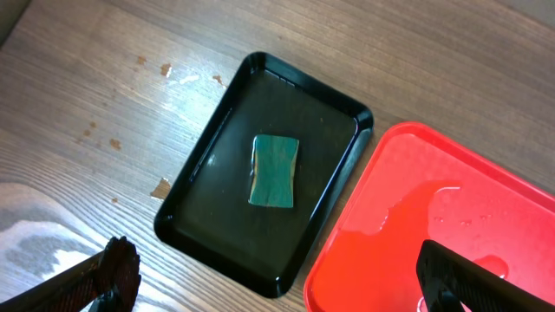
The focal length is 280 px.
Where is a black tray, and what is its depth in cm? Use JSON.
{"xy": [249, 239], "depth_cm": 38.0}
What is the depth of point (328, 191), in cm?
38.7
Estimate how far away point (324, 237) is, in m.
0.385
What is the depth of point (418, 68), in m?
0.406
